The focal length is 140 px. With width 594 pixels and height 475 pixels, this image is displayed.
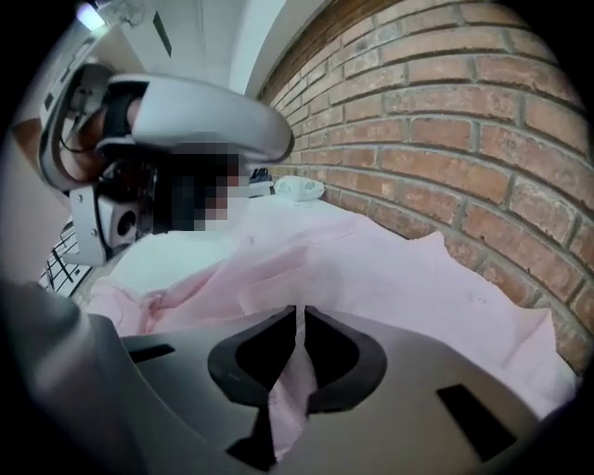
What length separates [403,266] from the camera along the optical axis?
6.60 inches

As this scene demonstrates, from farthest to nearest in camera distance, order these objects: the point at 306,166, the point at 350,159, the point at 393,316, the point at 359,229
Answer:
1. the point at 306,166
2. the point at 350,159
3. the point at 359,229
4. the point at 393,316

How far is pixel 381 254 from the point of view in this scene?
19.6 cm

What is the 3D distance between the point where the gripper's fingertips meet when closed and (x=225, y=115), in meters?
0.122

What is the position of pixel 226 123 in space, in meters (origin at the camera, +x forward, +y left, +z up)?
(0.041, 0.027, 0.043)

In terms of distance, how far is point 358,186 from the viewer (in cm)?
32.7

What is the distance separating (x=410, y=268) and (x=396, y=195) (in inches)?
6.22

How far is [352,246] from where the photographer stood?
0.220 metres

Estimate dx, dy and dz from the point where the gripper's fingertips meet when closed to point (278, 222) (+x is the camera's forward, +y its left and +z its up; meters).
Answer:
(0.217, 0.041, 0.090)

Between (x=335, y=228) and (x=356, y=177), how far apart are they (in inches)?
6.35

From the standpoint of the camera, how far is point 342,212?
346mm

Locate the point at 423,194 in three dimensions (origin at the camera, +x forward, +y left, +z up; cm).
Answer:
(19.4, -21.8, 7.7)

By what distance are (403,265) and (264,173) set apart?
109.9cm

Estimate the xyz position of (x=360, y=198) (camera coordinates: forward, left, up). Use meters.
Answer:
(0.333, -0.155, 0.100)

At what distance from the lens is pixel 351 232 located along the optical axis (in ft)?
0.843

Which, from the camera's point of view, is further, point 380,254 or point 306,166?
point 306,166

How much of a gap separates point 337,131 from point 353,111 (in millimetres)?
73

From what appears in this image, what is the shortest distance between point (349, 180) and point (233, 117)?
1.199 ft

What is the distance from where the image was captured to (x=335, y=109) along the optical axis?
303 millimetres

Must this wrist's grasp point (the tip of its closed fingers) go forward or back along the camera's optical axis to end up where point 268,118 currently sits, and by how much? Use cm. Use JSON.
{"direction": "back", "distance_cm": 6.0}

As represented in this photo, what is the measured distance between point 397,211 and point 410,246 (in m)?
0.091

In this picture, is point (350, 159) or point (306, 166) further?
point (306, 166)

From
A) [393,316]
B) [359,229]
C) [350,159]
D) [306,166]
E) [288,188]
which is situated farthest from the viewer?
[306,166]

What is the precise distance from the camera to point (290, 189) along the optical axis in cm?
43.9

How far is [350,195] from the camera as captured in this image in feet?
1.192

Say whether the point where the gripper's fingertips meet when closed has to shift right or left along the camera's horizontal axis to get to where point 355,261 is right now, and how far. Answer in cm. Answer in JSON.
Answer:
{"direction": "right", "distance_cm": 8.7}

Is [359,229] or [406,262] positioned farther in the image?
[359,229]
